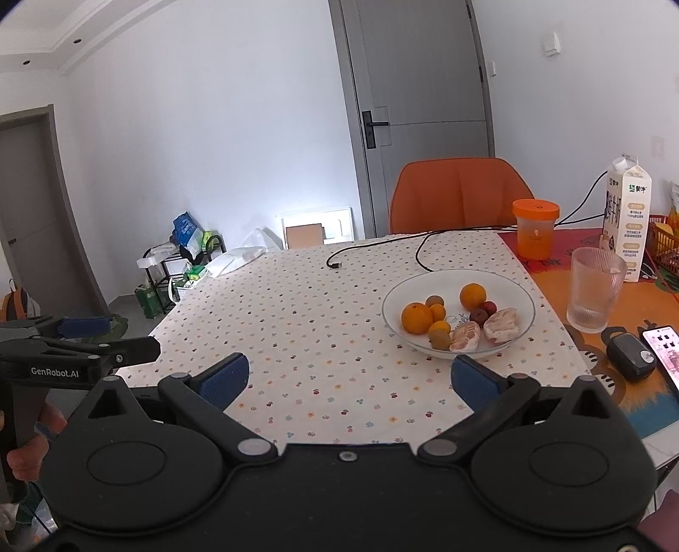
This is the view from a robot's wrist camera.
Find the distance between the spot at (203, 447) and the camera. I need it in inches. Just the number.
2.0

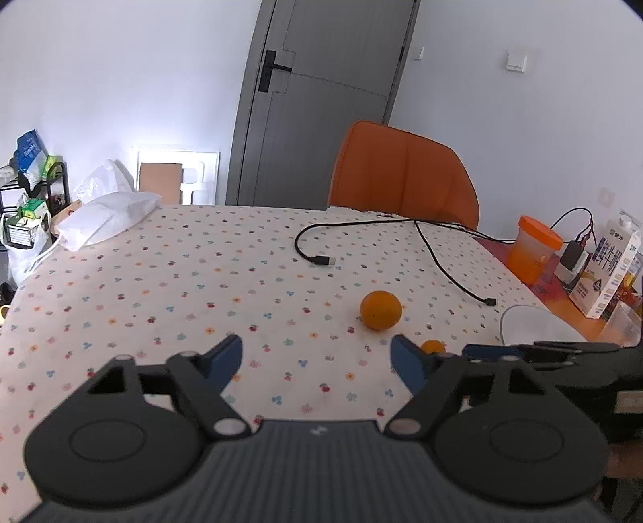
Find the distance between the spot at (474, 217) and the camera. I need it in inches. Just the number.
30.4

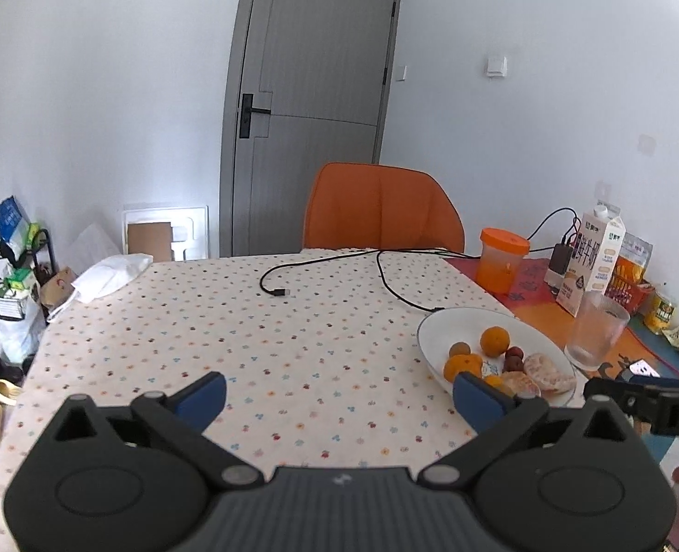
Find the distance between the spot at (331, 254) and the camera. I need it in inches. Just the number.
26.8

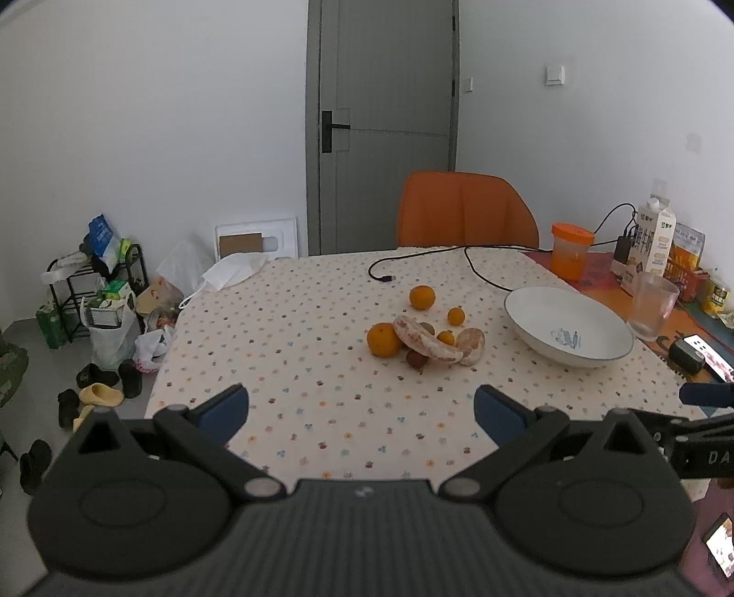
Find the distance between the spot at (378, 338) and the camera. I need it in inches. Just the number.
15.6

